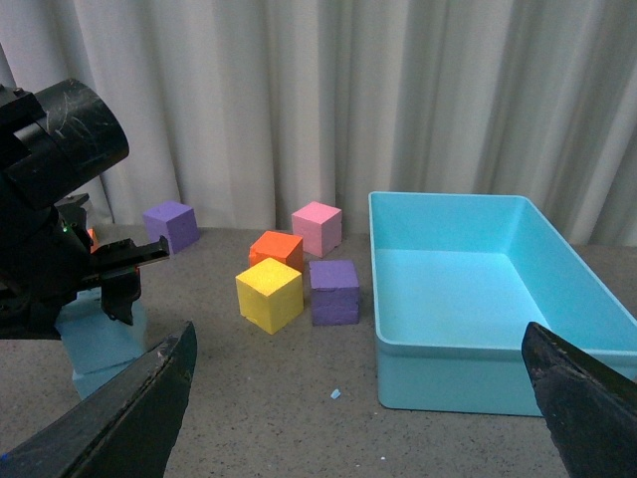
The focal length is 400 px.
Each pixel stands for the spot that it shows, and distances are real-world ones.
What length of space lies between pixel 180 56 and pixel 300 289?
0.408 metres

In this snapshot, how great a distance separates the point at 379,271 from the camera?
1.977ft

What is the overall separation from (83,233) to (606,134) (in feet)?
2.392

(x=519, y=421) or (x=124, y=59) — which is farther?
(x=124, y=59)

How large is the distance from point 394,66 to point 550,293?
1.264 feet

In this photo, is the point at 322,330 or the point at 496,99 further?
the point at 496,99

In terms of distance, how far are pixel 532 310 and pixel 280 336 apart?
0.332 m

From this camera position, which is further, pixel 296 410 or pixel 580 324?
pixel 580 324

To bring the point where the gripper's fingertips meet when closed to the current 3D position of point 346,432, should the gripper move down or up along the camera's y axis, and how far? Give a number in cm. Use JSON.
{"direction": "down", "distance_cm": 15.5}

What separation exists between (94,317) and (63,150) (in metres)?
0.158

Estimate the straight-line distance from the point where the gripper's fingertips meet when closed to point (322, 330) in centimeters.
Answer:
40.2

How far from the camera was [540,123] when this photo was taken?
63.1cm

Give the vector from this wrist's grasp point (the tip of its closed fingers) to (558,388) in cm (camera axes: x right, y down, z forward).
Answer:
(4.5, 0.9, -1.4)

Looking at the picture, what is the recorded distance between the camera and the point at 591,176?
0.655 m

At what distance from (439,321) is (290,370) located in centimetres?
20.0

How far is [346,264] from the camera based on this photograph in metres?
0.511

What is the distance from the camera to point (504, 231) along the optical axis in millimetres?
624

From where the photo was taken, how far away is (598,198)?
66.1cm

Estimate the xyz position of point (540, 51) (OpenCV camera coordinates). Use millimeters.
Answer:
(336, -291, 593)

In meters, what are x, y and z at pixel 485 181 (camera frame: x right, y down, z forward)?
(0.290, -0.109, 0.689)

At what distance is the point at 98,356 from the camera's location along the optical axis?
13.93 inches

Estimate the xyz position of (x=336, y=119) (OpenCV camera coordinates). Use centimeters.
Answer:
(2.9, -20.3, 64.8)

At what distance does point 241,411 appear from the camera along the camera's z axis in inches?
15.49

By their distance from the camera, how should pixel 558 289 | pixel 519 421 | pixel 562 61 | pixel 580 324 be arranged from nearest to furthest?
pixel 519 421 < pixel 580 324 < pixel 558 289 < pixel 562 61

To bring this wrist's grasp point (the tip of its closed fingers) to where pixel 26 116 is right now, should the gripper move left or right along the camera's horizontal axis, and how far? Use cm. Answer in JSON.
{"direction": "left", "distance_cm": 17.2}

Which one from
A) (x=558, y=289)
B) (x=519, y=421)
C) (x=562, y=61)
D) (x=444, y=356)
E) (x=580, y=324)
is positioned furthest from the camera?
(x=562, y=61)

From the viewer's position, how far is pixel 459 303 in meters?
0.534
